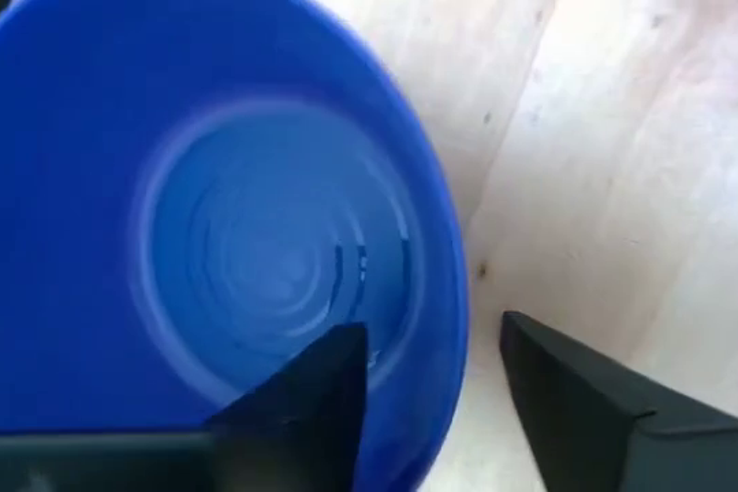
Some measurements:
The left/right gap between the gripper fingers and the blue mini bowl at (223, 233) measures 59 mm left.
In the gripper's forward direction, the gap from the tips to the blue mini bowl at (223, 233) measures 26 mm.
